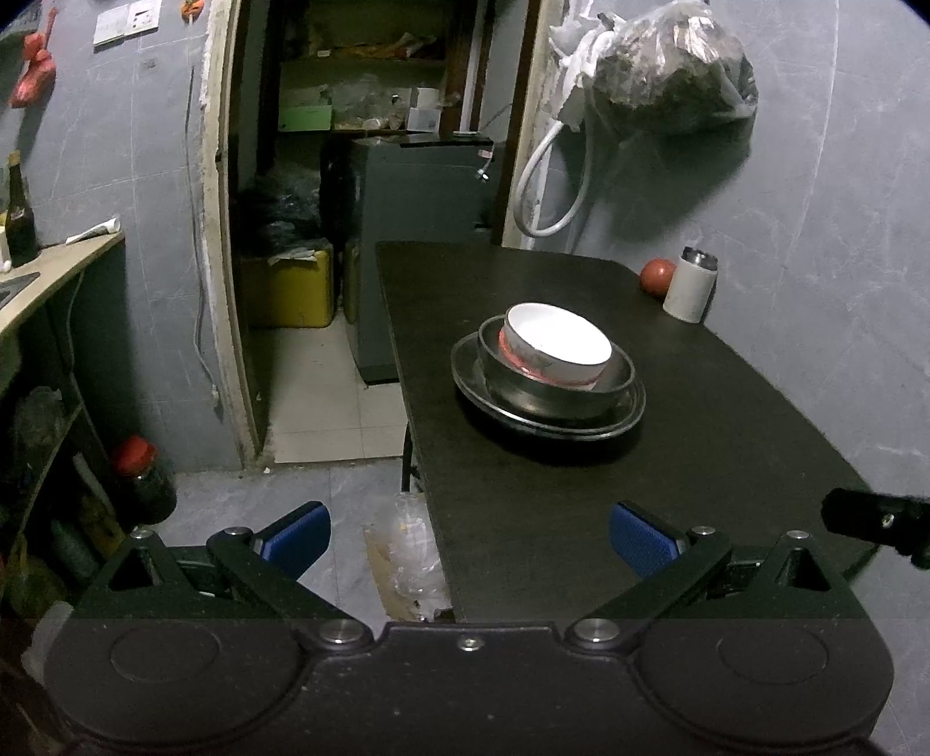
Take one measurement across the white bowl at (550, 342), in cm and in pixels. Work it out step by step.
Actual size ≈ 8.2 cm
Opposite edges: (503, 328), (606, 362)
Apparent size = sqrt((606 - 503)^2 + (362 - 328)^2) = 108 px
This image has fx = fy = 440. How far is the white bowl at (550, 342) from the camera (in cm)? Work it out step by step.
Depth = focal length * actual size / apparent size = 440 * 8.2 / 108 = 33.4 cm
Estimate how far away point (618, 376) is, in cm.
35.1
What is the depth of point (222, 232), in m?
0.818
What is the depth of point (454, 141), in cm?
116.7
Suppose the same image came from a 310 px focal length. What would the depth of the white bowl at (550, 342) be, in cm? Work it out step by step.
Depth = focal length * actual size / apparent size = 310 * 8.2 / 108 = 23.5 cm
